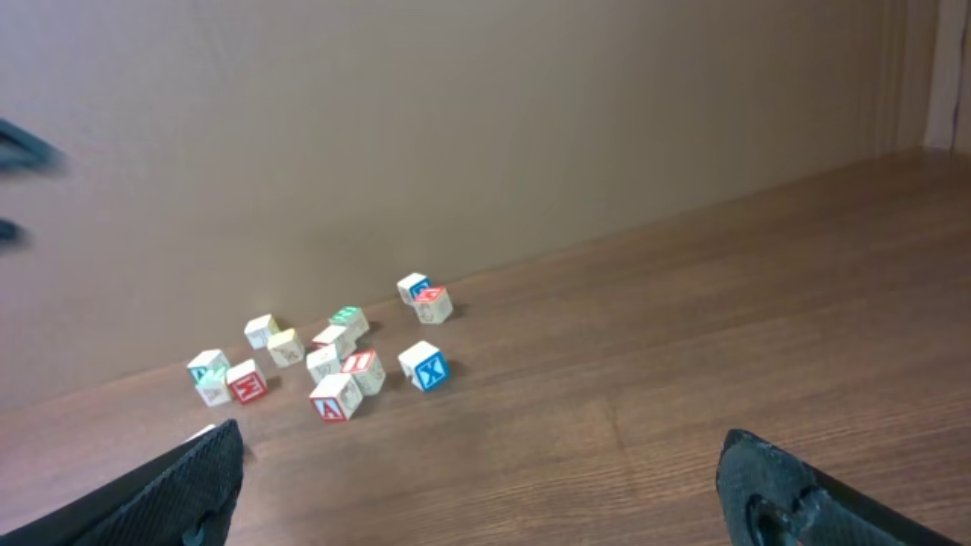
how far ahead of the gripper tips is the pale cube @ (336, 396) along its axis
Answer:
0.269 meters
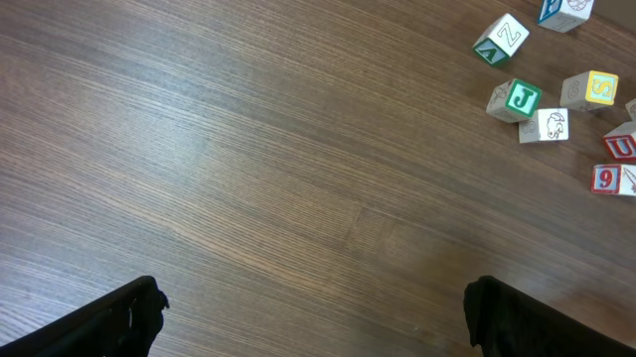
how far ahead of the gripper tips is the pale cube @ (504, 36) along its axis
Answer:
0.264 meters
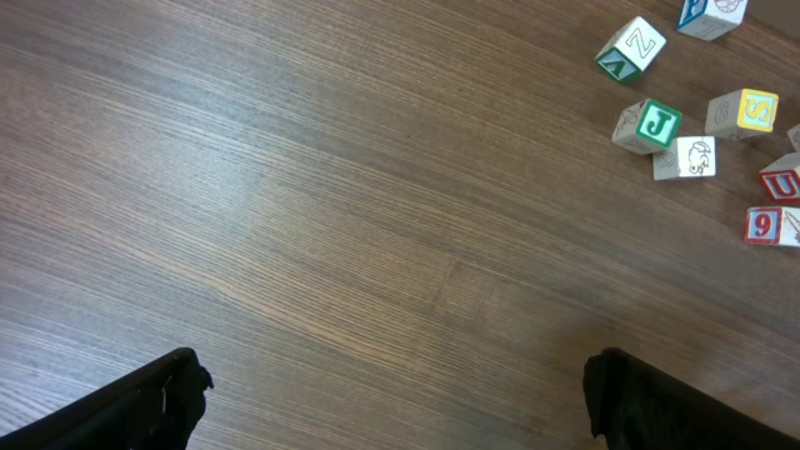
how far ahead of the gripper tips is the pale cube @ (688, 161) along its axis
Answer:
0.228 meters
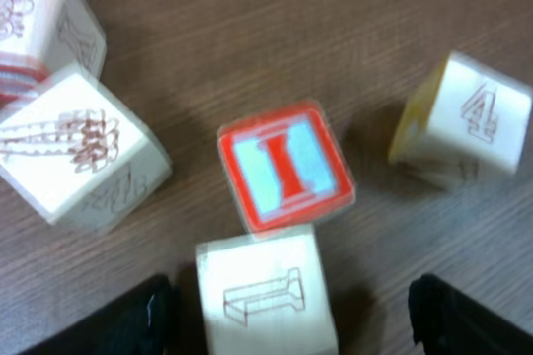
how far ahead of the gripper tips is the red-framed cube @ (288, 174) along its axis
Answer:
0.011 meters
